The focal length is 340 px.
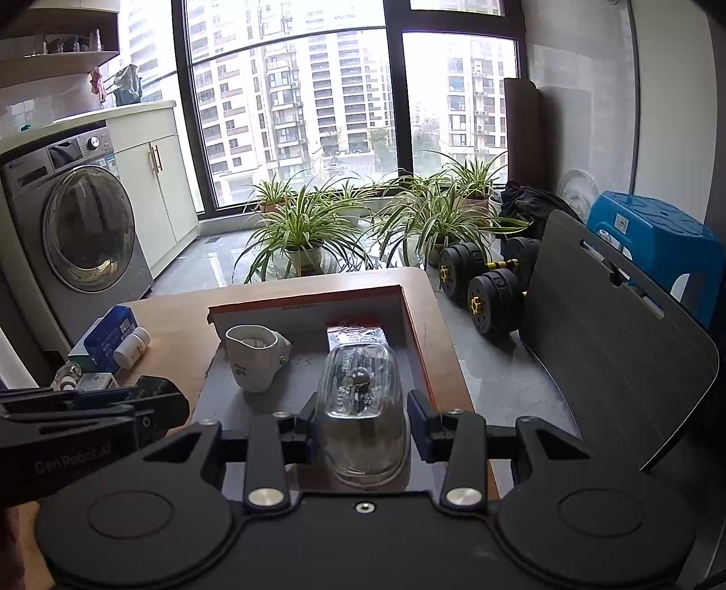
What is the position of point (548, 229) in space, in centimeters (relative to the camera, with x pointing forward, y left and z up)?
(75.4, -46.7, 22.8)

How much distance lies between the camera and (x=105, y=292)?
1.06 metres

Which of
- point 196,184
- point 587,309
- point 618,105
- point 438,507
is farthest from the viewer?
point 196,184

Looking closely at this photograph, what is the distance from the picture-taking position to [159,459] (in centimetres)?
6.8

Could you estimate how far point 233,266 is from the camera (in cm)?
152.7

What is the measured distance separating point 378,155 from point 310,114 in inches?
18.09

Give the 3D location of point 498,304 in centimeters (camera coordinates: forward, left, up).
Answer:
(85.8, -35.7, 3.8)

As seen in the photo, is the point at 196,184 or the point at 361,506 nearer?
the point at 361,506

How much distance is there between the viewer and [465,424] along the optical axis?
91 mm

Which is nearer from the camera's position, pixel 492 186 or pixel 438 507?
pixel 438 507

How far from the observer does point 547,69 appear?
1.17 m

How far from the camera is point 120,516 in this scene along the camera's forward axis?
41 mm

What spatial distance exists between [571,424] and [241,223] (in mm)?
1935

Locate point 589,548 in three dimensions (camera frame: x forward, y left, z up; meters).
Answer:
(0.036, -0.036, -0.037)

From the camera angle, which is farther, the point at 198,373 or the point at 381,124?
the point at 381,124

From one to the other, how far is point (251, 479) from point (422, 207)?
1179mm

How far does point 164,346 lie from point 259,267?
897 millimetres

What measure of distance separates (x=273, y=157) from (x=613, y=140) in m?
1.73

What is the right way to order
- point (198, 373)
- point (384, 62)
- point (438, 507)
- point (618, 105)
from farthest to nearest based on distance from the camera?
point (384, 62) → point (618, 105) → point (198, 373) → point (438, 507)

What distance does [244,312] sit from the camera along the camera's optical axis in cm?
38.4

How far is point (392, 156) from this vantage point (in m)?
1.76

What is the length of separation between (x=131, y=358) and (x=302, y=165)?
1714 millimetres

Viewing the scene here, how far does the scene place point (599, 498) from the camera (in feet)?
0.15
